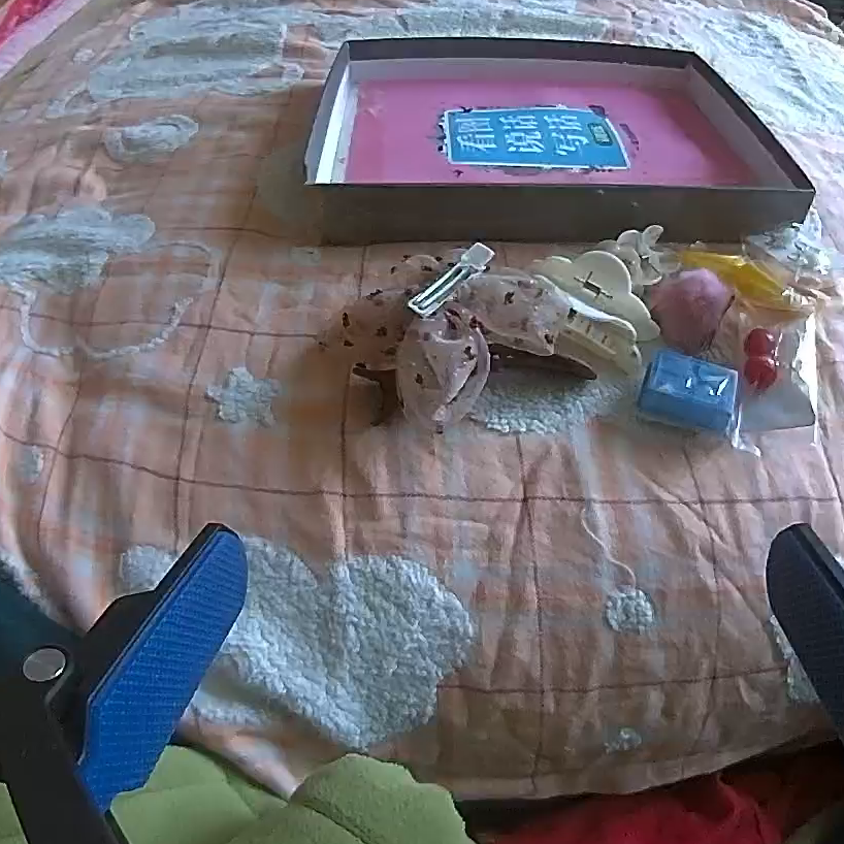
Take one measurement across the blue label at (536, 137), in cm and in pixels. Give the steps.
True size ≈ 12.5 cm
Opposite edges: (443, 136), (620, 139)
Apparent size = √((620 − 443)² + (139 − 136)²) = 177 px
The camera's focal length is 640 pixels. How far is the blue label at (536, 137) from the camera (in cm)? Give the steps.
Distance from the camera = focal length × true size / apparent size = 640 × 12.5 / 177 = 45.2 cm
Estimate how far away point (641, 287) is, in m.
0.322
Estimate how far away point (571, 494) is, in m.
0.263
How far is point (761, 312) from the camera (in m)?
0.311
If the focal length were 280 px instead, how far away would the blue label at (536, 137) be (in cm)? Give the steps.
Distance from the camera = focal length × true size / apparent size = 280 × 12.5 / 177 = 19.8 cm
